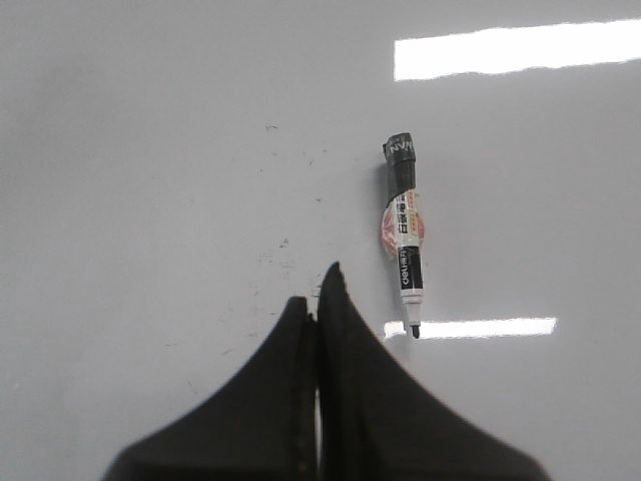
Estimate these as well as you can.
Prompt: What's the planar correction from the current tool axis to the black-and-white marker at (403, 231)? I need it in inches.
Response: 2.3 inches right, 2.0 inches down.

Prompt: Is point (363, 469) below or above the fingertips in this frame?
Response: Below.

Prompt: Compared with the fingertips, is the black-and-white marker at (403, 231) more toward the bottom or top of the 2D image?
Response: Top.

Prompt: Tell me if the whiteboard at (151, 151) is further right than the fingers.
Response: Nope.

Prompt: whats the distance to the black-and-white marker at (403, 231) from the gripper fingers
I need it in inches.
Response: 8.6 inches.

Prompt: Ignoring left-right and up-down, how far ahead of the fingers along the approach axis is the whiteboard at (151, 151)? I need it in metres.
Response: 0.279 metres.

